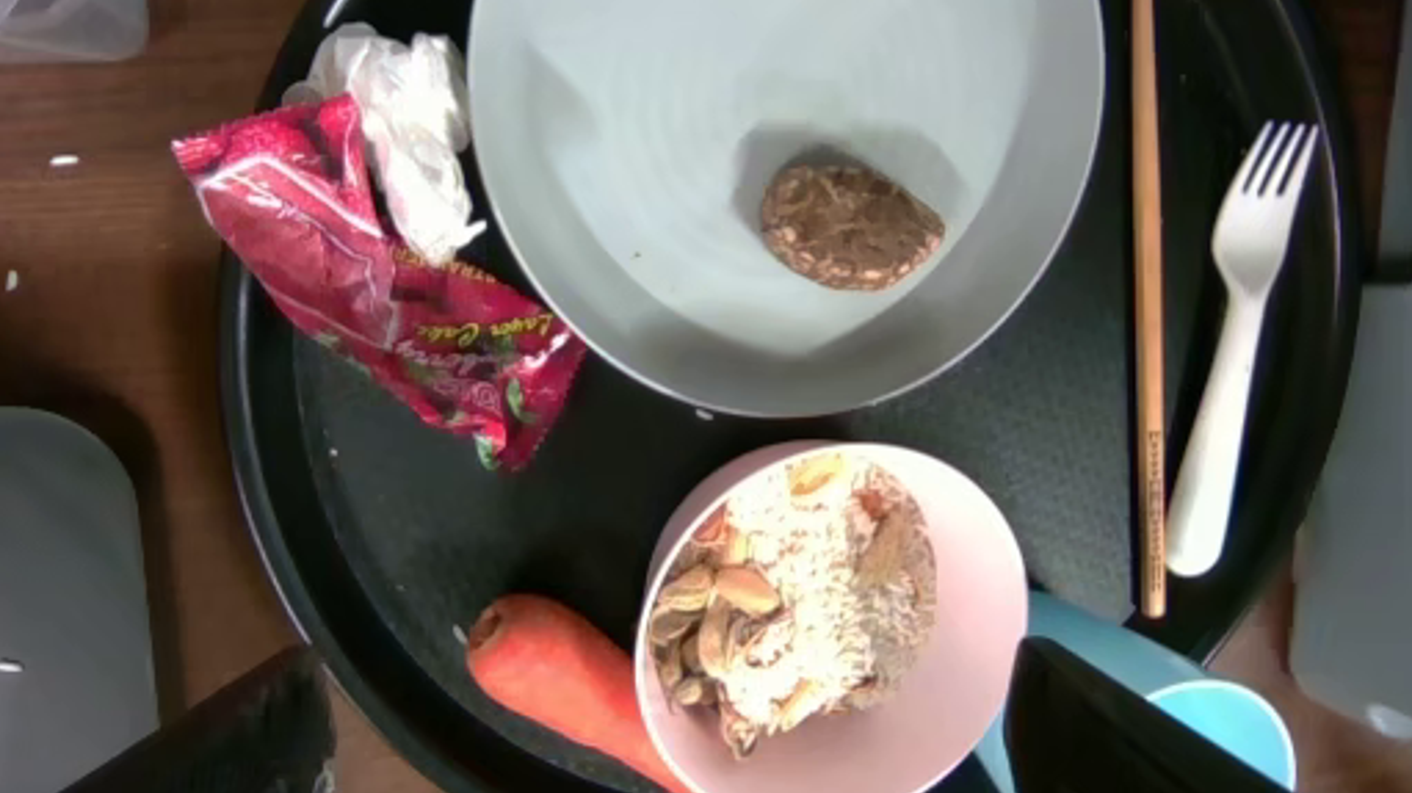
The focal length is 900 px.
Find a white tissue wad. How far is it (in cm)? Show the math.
Pixel: (402, 78)
Edges: (334, 34), (464, 182)
Span in the image = √((464 - 334)² + (182 - 34)²) = 197 px
Real span ≈ 4.5 cm
Depth = focal length × real span / span in the image = 900 × 4.5 / 197 = 20.6 cm
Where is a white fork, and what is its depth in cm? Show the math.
Pixel: (1255, 222)
Edges: (1174, 573), (1281, 124)
Span in the image = √((1281 - 1174)² + (573 - 124)²) = 462 px
Real span ≈ 16.0 cm
Depth = focal length × real span / span in the image = 900 × 16.0 / 462 = 31.2 cm
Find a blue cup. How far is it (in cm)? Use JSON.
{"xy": [1217, 705], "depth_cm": 25.8}
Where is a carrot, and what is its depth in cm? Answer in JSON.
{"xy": [548, 667], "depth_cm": 25.6}
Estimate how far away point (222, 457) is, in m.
0.259
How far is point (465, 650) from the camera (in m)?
0.284
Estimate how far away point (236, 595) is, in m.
0.268
